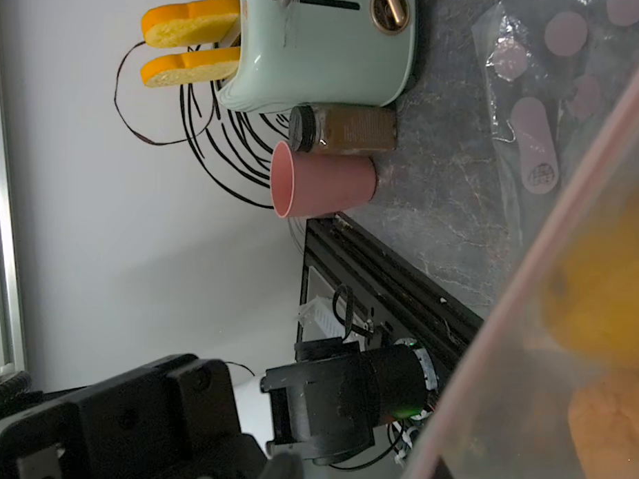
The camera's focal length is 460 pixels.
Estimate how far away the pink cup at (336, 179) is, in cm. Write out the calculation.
Physical span: about 11.7 cm
Opposite edges: (270, 179), (376, 179)
Apparent span = 376 - 270 = 106 px
Distance = focal length * physical span / apparent span = 460 * 11.7 / 106 = 50.8 cm
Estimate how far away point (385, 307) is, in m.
0.502
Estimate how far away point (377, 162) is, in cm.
52.2
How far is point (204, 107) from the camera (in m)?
0.589
